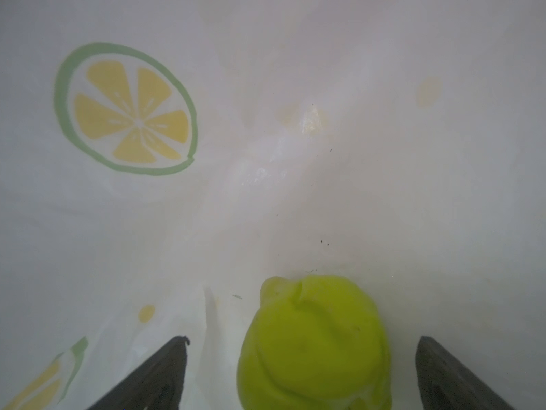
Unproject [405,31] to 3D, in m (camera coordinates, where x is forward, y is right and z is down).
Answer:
(0.131, 0.078, -0.095)

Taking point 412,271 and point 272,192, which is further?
point 272,192

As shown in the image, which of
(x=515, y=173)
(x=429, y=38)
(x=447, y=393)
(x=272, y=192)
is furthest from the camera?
(x=272, y=192)

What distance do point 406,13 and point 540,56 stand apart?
0.071 meters

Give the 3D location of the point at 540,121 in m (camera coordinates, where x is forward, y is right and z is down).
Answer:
(0.085, 0.109, -0.032)

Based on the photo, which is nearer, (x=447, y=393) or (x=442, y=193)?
(x=447, y=393)

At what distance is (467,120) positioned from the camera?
4.06 inches

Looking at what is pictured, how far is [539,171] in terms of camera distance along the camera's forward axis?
83mm

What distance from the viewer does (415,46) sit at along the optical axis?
4.98 inches

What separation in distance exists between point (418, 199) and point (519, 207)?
0.122ft

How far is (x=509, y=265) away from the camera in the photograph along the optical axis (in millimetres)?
83

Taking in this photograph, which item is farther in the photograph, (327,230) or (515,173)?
(327,230)

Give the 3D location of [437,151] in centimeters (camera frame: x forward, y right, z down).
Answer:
(11.0, 8.3, -2.5)

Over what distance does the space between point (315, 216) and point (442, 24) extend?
4.81 inches

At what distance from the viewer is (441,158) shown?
0.108 meters

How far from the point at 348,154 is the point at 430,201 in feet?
0.180

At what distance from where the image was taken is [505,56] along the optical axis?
9.8cm

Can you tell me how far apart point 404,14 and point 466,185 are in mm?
103

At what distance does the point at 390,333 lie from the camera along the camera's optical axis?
107 millimetres

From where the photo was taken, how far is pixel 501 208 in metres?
0.088

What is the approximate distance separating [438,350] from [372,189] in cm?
7.9

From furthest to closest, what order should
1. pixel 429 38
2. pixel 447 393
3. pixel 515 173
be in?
pixel 429 38, pixel 515 173, pixel 447 393

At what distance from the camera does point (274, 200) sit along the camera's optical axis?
6.93 inches
